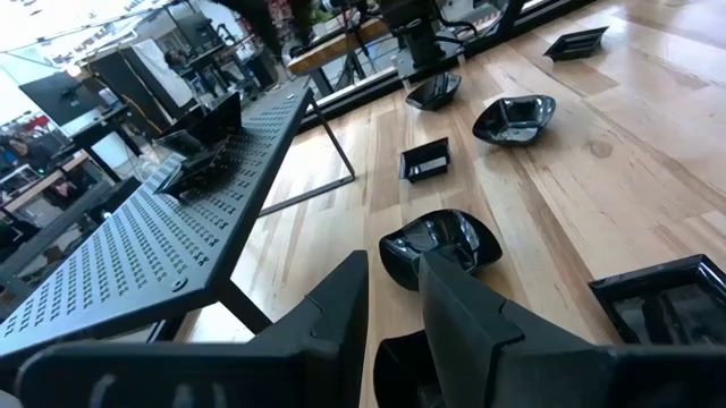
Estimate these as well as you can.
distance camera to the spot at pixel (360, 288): 7.9 cm
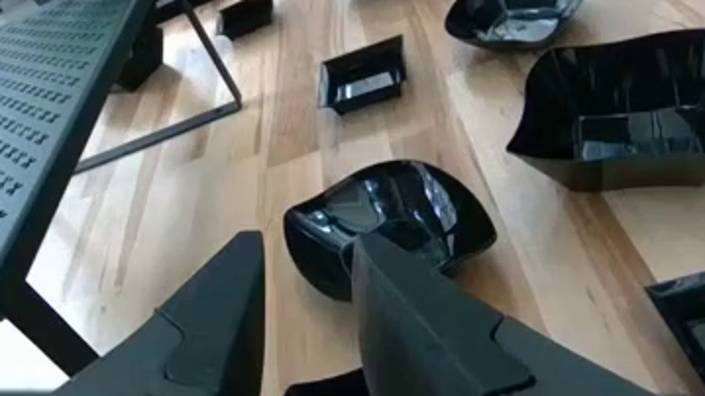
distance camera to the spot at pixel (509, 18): 43.8 cm
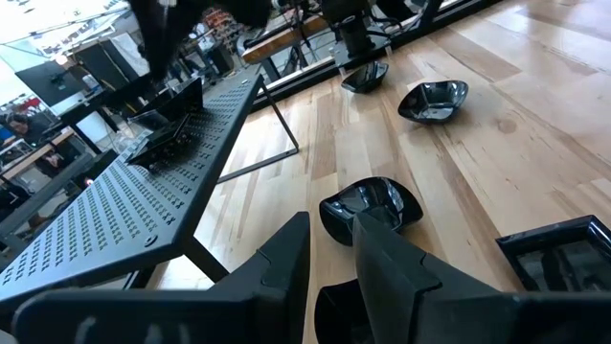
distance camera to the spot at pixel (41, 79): 343.0 cm
